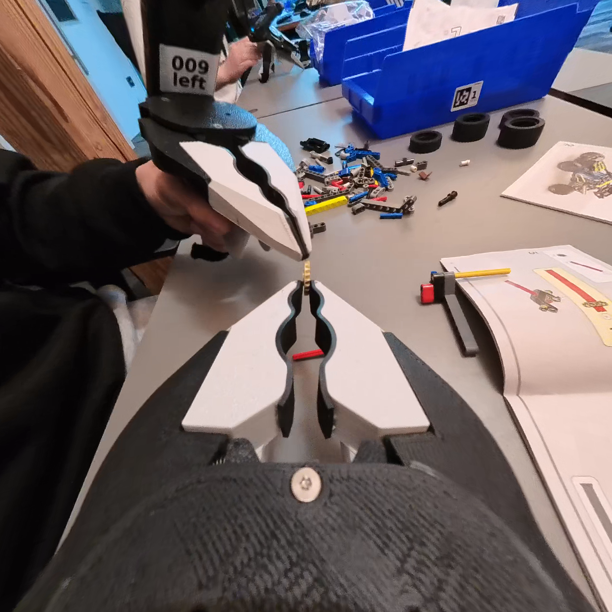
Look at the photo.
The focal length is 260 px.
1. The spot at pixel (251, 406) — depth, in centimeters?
approx. 6.8 cm
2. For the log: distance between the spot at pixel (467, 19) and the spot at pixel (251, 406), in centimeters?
approx. 70.4 cm
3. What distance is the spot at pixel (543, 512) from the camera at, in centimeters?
approx. 12.4 cm
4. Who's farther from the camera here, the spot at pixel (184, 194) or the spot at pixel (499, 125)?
the spot at pixel (499, 125)
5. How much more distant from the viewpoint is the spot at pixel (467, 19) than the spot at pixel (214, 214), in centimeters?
approx. 26.0 cm
